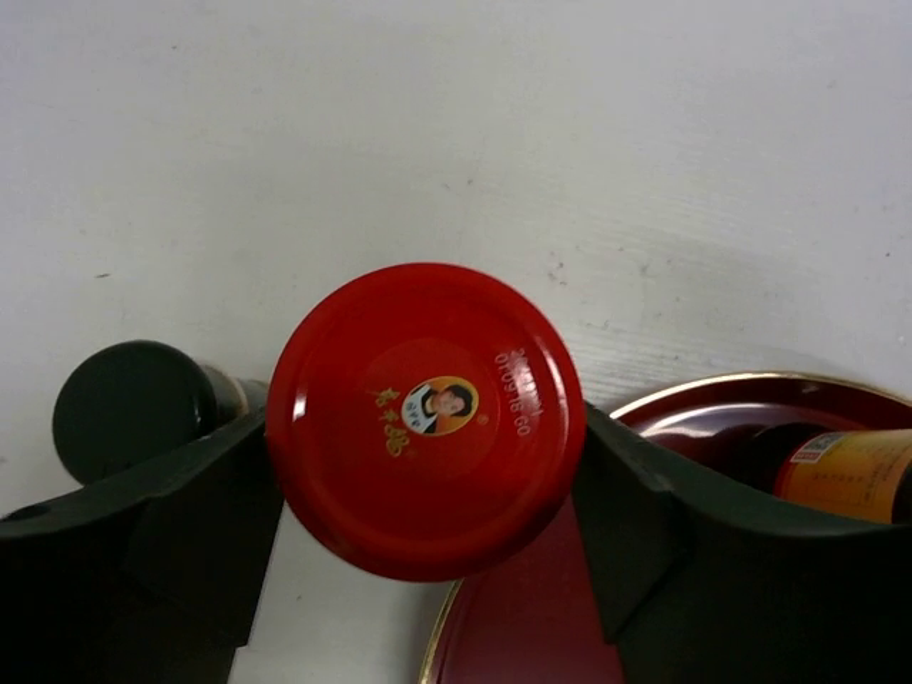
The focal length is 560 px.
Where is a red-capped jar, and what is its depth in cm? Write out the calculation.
Position in the image: (425, 416)
Opposite edges: (373, 274), (478, 571)
Apparent size = sqrt((478 - 373)**2 + (571 - 274)**2) = 315 px
True size ~ 6.5 cm
Depth = focal length * true size / apparent size = 560 * 6.5 / 315 = 11.6 cm
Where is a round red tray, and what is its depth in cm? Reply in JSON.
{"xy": [520, 620], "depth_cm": 23.3}
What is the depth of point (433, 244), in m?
0.259
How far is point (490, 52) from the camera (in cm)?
27.6
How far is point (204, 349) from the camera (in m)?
0.247
